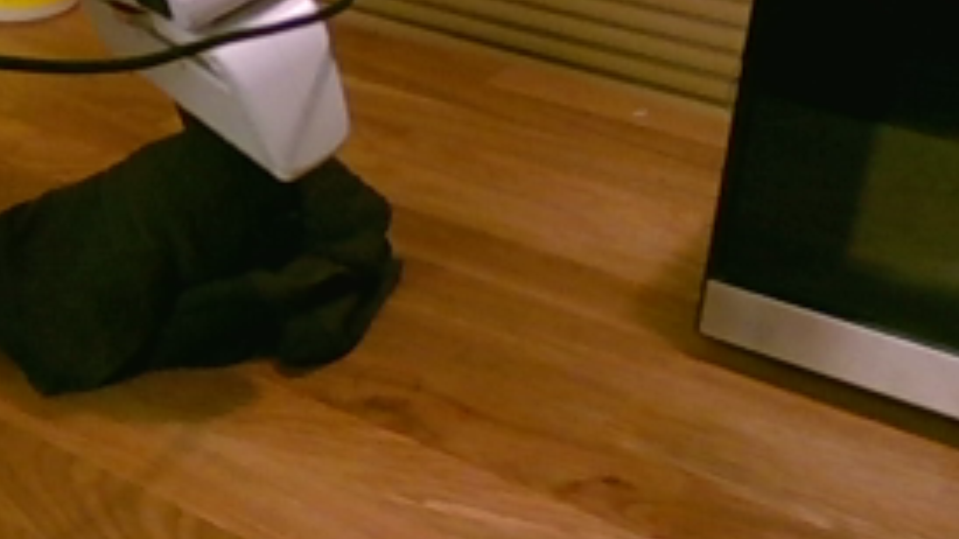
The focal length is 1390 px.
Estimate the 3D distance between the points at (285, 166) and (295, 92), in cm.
3.3
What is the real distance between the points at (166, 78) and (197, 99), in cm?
3.4
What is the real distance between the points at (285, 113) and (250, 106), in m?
0.016
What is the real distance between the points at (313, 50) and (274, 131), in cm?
3.6
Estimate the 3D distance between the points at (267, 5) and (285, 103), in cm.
4.0
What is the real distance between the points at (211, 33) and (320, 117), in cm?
5.9
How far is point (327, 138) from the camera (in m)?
0.587
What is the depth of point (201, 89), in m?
0.621
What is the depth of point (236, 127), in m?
0.606
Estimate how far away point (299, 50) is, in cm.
56.6
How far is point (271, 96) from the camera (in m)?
0.566
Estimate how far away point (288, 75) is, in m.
0.566
